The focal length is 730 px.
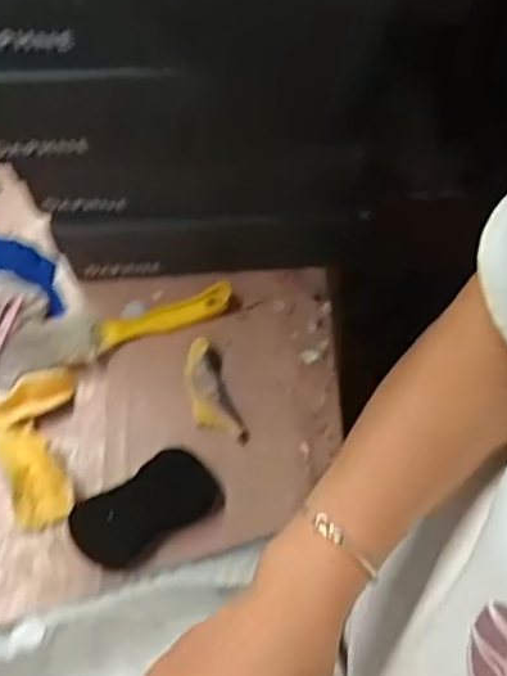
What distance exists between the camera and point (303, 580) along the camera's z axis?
0.36m

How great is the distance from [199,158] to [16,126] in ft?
0.47

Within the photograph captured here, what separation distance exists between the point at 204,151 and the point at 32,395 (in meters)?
0.28

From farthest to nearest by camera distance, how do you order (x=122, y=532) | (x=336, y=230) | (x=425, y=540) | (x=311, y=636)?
(x=336, y=230) > (x=122, y=532) > (x=425, y=540) > (x=311, y=636)

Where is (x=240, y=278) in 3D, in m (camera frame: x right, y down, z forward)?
(-0.013, -0.061, 0.742)

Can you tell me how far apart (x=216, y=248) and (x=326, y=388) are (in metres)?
0.18

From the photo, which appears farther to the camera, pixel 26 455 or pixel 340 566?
pixel 26 455

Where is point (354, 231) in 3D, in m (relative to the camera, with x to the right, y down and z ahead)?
(0.099, -0.103, 0.704)

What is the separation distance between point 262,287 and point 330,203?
11.8 cm

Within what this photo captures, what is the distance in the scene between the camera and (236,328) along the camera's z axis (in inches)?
28.73

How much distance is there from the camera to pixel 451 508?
42.4 cm

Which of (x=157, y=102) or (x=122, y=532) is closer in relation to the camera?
(x=157, y=102)

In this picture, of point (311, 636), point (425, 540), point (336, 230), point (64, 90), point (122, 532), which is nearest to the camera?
point (311, 636)

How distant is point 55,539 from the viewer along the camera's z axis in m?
0.63

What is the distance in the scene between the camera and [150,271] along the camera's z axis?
2.487 feet

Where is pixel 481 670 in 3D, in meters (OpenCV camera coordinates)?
(0.091, 0.132, 0.288)

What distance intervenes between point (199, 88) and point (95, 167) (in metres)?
0.13

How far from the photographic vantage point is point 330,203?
671mm

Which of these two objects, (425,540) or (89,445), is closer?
(425,540)

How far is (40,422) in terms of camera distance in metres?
0.68

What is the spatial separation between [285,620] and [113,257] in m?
0.46

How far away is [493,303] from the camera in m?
0.37

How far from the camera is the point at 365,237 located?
0.71 metres
